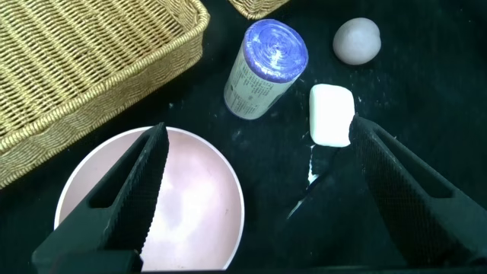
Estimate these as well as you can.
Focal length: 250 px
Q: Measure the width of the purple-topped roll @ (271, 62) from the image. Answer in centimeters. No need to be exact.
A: 6 cm
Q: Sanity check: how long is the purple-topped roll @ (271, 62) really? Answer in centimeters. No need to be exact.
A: 12 cm
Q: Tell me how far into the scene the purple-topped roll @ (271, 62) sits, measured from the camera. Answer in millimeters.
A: 220 mm
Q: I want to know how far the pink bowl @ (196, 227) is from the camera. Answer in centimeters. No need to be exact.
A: 27 cm
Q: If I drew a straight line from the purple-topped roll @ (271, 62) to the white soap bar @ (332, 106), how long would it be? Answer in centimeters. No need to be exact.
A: 15 cm
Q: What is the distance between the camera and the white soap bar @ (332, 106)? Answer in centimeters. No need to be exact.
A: 33 cm
